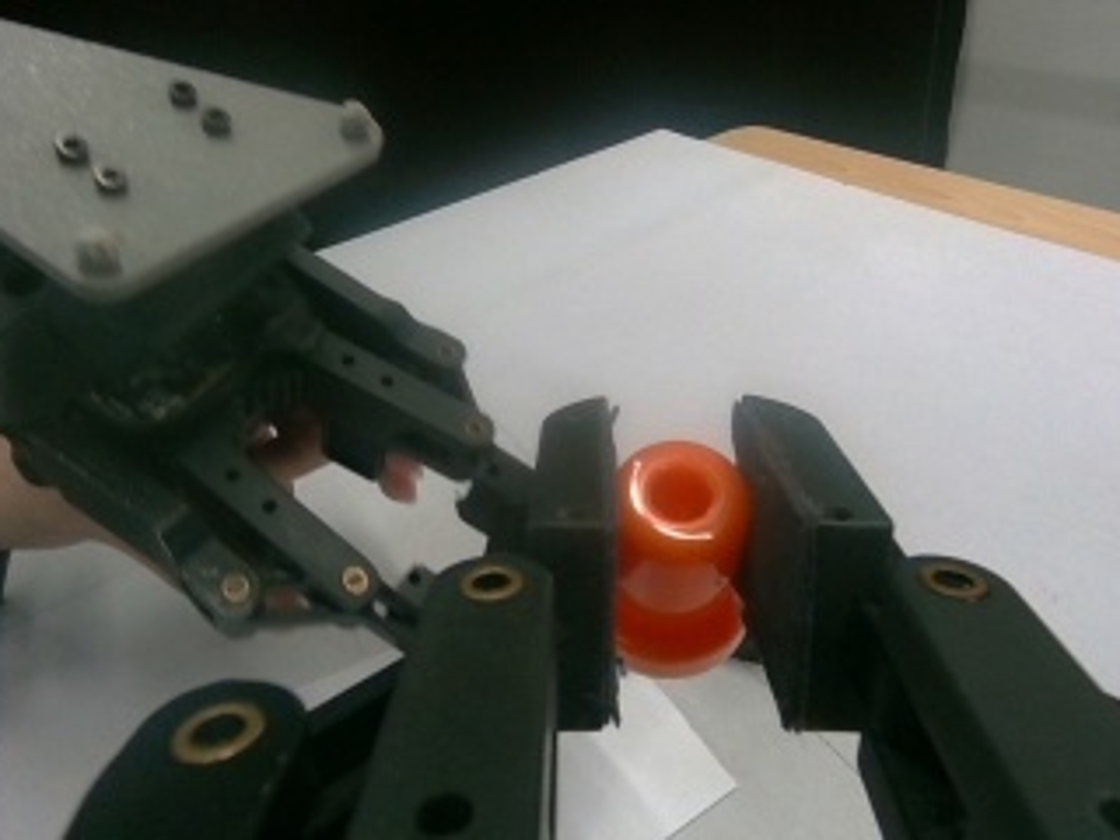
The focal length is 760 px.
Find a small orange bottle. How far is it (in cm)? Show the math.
Pixel: (684, 491)
Endpoints: (679, 674), (687, 443)
Span in pixels = √((687 − 679)² + (674 − 443)²) = 231 px
Actual span ≈ 2.9 cm
Depth = focal length × actual span ÷ span in pixels = 760 × 2.9 ÷ 231 = 9.5 cm
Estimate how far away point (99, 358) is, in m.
0.142
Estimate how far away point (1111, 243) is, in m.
0.430
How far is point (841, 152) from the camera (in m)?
0.589
